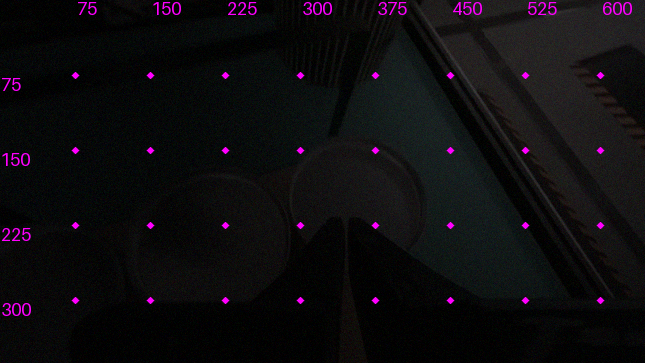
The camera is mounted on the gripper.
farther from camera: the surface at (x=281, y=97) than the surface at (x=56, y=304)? yep
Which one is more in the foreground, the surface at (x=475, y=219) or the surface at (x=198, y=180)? the surface at (x=198, y=180)
